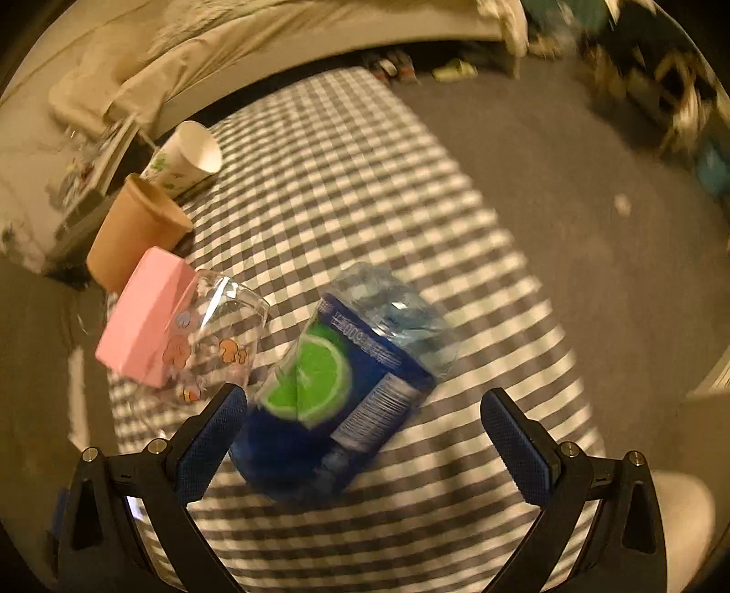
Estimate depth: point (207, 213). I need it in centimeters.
23.3 cm
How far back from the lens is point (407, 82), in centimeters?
101.1 cm
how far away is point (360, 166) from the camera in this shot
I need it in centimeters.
21.3 cm
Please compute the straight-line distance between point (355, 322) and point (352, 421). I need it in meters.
0.038 m
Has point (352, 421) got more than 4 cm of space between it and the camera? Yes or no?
yes
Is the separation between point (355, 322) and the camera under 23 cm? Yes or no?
yes
